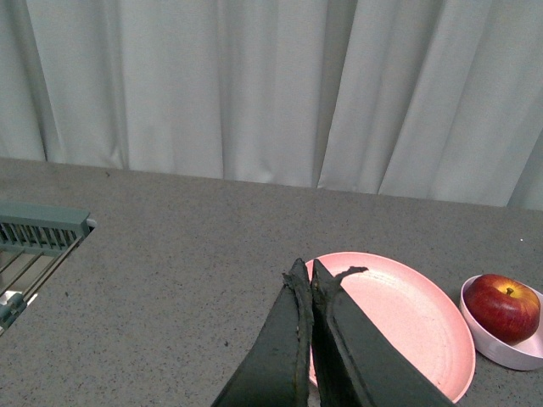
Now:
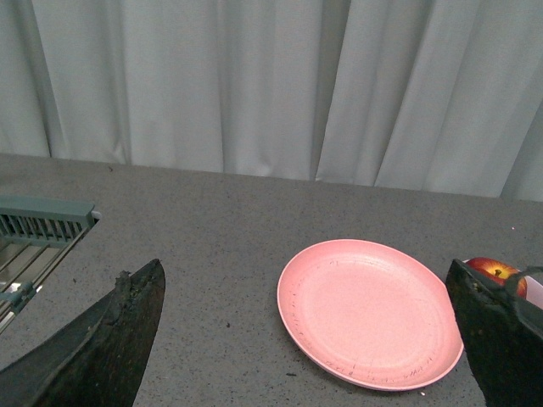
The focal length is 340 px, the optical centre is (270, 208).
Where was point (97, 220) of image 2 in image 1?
[92, 228]
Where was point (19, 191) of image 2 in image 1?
[12, 197]
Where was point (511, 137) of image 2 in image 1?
[519, 146]
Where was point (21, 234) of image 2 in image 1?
[14, 241]
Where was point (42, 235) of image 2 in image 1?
[36, 242]
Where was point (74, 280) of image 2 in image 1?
[66, 293]
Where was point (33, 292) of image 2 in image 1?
[24, 305]
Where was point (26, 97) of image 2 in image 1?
[21, 100]
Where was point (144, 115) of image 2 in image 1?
[142, 120]
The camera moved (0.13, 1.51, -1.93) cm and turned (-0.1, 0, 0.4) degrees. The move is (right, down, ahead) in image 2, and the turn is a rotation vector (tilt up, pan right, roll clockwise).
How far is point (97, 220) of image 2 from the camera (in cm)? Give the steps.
Same point in image 1: (92, 228)
Lens distortion: small
With the camera's turn undone = (92, 228) rotated by (0.1, 0, -0.4) degrees = (92, 229)
Parallax in y = 229 - 220 = 9 px, too small to triangulate
Estimated depth ~ 62.5 cm
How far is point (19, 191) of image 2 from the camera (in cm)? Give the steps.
Same point in image 1: (12, 197)
Lens distortion: small
With the camera's turn undone = (12, 197) rotated by (0.1, 0, -0.4) degrees = (12, 198)
Parallax in x = 12 - 19 = -7 px, too small to triangulate
Estimated depth ~ 66.2 cm
